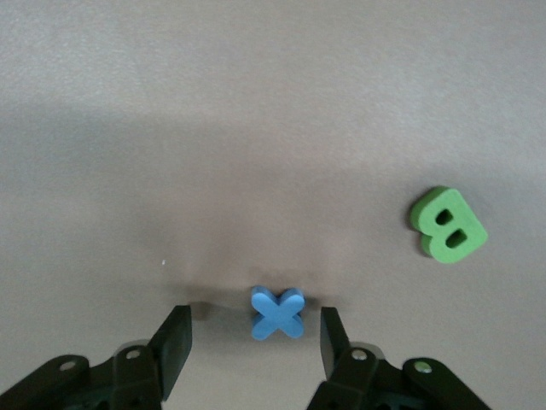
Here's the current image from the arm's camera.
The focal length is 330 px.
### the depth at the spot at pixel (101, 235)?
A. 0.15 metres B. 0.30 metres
A. 0.15 metres

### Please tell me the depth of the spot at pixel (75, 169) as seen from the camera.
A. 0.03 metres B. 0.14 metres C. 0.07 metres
B. 0.14 metres

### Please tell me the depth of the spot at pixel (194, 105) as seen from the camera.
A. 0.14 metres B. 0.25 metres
A. 0.14 metres

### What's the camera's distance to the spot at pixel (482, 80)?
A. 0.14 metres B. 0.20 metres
A. 0.14 metres

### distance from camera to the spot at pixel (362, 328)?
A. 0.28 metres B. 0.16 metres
B. 0.16 metres

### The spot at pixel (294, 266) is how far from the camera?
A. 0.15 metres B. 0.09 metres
A. 0.15 metres

